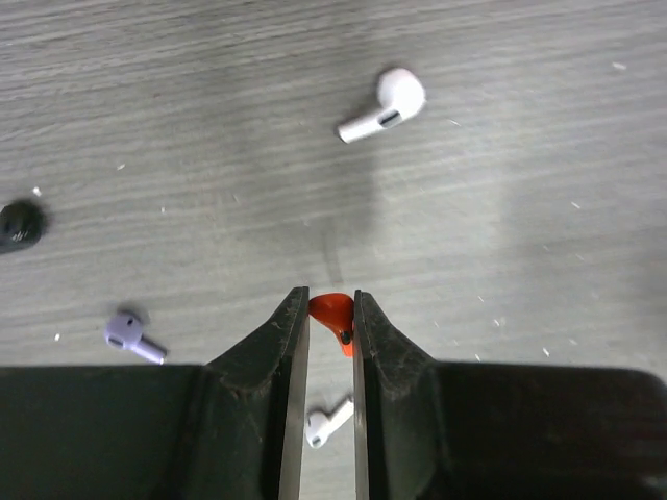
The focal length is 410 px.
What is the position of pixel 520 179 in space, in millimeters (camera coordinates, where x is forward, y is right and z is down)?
(163, 75, -29)

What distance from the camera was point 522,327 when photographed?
196 millimetres

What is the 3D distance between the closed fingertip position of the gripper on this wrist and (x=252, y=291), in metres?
0.05

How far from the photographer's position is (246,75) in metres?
0.14

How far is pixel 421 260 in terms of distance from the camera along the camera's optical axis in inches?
7.01

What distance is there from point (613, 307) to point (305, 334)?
0.528 ft

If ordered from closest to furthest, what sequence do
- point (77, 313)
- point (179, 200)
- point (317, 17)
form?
point (317, 17) → point (179, 200) → point (77, 313)

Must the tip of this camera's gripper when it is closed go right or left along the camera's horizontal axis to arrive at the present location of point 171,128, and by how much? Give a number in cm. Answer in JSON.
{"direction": "left", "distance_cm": 5.8}

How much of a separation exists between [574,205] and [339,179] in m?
0.10

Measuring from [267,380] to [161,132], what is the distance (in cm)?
11.9

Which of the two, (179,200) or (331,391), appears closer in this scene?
(179,200)

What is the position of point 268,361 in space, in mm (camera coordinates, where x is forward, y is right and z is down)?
(82, -13, 22)

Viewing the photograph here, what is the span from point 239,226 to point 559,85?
0.13 m

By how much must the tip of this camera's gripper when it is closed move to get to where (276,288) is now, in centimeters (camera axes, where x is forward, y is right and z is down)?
(3.3, -2.3, -0.1)

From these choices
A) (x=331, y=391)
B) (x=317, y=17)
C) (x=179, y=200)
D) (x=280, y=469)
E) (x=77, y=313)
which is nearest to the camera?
(x=280, y=469)

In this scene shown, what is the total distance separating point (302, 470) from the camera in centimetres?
23.9

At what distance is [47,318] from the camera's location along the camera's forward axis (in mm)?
187

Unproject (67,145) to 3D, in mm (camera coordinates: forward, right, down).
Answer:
(152, -100, -40)

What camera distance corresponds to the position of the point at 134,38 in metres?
0.14

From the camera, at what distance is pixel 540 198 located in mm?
167

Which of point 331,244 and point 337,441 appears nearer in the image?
point 331,244

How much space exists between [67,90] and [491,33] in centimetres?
15.0

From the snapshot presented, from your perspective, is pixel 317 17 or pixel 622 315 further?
pixel 622 315

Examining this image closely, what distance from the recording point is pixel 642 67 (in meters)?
0.14

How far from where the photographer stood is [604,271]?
0.600ft

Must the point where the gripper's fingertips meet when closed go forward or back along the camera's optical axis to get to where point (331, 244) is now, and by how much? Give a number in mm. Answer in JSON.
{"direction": "forward", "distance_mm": 24}

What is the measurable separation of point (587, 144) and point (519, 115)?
0.03 meters
